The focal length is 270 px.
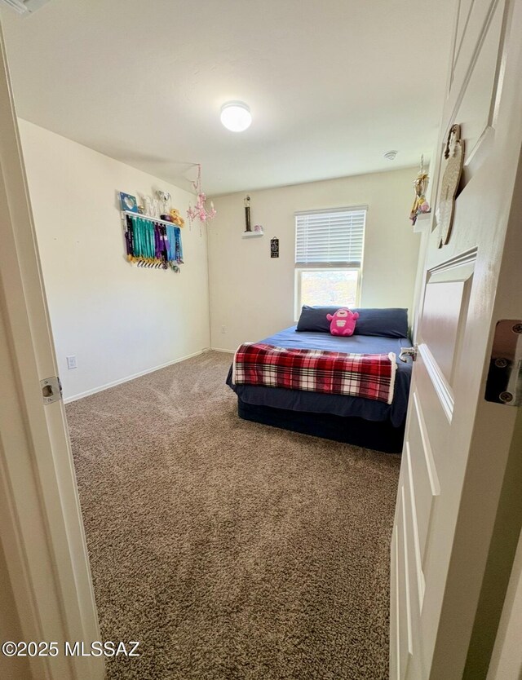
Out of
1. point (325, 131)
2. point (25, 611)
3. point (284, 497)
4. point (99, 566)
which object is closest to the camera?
point (25, 611)

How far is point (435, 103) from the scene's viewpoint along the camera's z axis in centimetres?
204

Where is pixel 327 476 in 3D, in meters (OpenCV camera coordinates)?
(0.43, 0.88, 1.73)

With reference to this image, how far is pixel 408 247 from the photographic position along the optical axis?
3334 mm

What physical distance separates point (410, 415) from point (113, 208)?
347cm

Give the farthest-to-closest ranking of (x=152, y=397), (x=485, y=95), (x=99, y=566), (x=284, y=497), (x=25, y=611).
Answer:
(x=152, y=397)
(x=284, y=497)
(x=99, y=566)
(x=25, y=611)
(x=485, y=95)

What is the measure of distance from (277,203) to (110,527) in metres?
4.01

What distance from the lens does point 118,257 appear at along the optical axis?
315 cm

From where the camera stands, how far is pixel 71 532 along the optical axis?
2.15 feet

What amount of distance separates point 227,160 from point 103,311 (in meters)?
2.17

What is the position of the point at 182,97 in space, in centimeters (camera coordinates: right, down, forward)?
(-57, -176, 196)

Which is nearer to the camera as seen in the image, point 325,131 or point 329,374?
point 329,374

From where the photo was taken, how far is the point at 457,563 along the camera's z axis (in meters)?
0.35

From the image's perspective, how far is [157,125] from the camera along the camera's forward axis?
231cm

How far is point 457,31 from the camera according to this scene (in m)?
0.84

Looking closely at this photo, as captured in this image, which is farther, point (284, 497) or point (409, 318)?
point (409, 318)

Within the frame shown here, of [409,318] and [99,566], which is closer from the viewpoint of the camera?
[99,566]

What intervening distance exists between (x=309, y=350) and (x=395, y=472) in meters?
1.07

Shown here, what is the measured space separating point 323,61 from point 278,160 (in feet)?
4.48

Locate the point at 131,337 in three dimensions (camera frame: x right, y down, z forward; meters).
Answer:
(-1.64, -0.04, 3.43)

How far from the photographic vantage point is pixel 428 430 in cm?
65

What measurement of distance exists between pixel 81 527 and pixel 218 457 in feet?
4.26

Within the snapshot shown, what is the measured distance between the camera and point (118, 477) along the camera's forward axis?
175 centimetres
